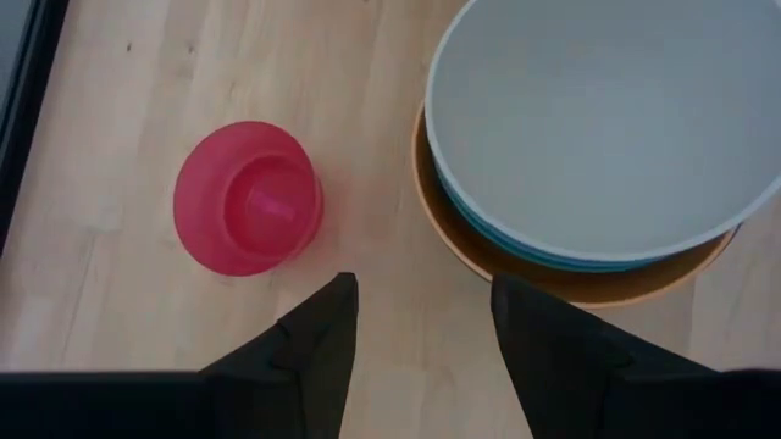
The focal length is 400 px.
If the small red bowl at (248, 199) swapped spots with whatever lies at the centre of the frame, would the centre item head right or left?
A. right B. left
B. left

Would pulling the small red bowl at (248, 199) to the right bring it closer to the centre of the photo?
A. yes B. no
A. yes

